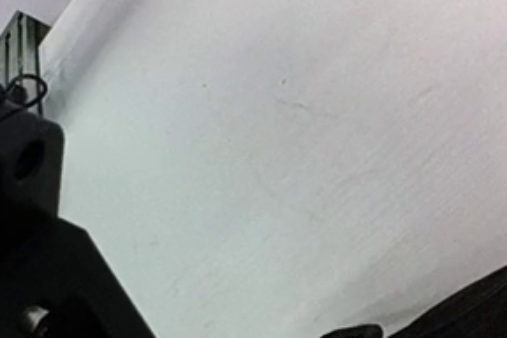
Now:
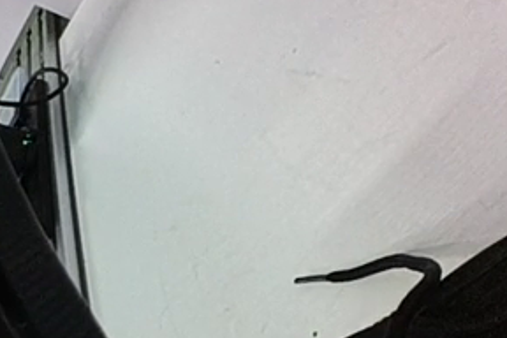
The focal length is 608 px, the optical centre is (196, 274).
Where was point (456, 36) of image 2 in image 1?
[443, 83]
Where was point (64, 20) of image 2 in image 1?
[45, 27]
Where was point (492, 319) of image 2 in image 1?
out of view
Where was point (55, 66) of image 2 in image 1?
[34, 73]
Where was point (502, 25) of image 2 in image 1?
[487, 77]
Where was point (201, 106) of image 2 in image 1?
[186, 127]
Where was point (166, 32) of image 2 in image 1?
[152, 50]
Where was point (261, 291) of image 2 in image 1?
[241, 310]
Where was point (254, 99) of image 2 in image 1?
[240, 125]
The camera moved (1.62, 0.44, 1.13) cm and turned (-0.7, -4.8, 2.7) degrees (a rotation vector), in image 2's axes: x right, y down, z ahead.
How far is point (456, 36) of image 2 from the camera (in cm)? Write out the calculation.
Same point in image 1: (443, 83)
Lens distortion: too large to triangulate
Depth by eye: about 19.7 cm
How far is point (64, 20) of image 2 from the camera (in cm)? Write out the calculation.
Same point in image 1: (45, 27)
Lens distortion: too large to triangulate
Depth by eye: about 59.2 cm
